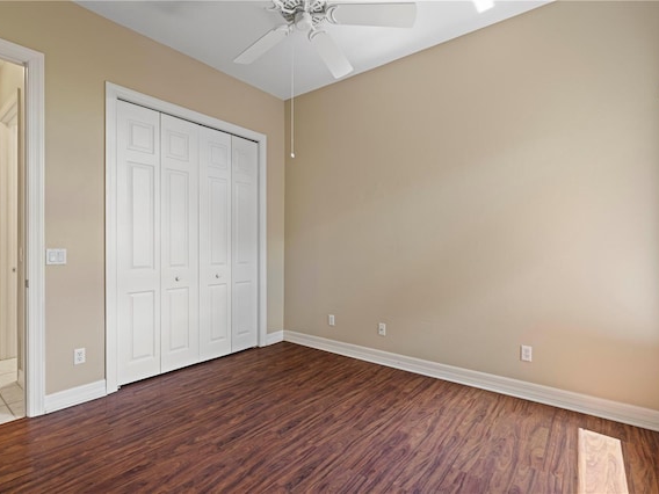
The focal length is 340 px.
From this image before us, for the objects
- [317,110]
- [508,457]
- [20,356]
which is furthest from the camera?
[317,110]

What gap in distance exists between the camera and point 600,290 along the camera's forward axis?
7.76 ft

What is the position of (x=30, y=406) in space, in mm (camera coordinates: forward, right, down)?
(2416, -2084, 1115)

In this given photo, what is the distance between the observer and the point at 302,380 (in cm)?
307

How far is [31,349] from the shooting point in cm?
241

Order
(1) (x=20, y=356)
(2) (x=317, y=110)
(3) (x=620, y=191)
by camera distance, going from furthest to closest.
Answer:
1. (2) (x=317, y=110)
2. (1) (x=20, y=356)
3. (3) (x=620, y=191)

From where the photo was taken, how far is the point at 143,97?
9.82 ft

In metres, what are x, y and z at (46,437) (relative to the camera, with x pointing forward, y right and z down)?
(2.17, -1.77, 1.20)

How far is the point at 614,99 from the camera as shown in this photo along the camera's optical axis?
7.57 ft

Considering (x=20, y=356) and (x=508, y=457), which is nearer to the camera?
(x=508, y=457)

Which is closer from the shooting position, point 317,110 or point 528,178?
point 528,178

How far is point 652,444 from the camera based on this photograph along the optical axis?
2.03m

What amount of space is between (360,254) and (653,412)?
100 inches

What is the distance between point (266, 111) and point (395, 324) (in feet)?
9.49

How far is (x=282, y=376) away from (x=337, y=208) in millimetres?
1859

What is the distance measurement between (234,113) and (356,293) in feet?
7.88

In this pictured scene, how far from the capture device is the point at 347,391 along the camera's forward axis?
2858 millimetres

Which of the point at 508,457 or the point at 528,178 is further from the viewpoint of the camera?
the point at 528,178

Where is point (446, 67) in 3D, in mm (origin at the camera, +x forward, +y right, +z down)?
(3064, 1068, -1637)

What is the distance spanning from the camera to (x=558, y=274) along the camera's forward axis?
2520 millimetres

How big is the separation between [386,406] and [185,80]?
3.45 metres

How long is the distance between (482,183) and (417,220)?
66 centimetres

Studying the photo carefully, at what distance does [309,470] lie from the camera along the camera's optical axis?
6.11ft
